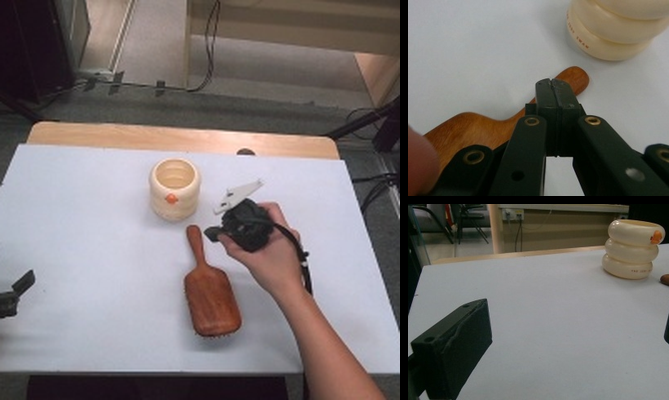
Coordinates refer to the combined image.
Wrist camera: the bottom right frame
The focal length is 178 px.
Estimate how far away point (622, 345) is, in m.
0.198
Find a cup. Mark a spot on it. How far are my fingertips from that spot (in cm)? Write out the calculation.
Where the fingertips would meet: pixel (574, 305), depth ≈ 11.2 cm
Cup: pixel (632, 249), depth ≈ 32.1 cm
Ahead = object depth - fingertip depth = 32.1 - 11.2 = 20.9 cm
Right of the fingertips ≈ 12.5 cm
Down from the fingertips ≈ -9.8 cm
Straight-line distance = √(ahead² + right² + down²) = √(20.9² + 12.5² + (-9.8)²) = 26.3 cm
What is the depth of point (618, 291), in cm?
31.0
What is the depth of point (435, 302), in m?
0.244
